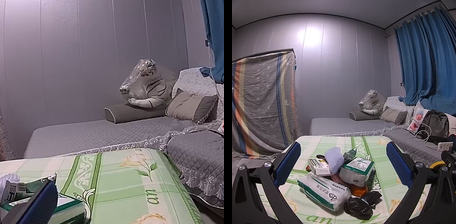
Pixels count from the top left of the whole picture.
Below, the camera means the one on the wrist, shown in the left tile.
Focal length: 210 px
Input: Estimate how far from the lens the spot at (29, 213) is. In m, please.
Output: Around 0.08m
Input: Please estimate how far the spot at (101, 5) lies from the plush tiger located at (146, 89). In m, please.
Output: Around 1.07m
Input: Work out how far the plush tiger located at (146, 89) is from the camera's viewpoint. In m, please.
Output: Around 2.12m
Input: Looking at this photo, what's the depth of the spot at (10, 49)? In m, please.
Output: Around 1.86m
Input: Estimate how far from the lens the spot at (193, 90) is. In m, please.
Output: Around 1.90m
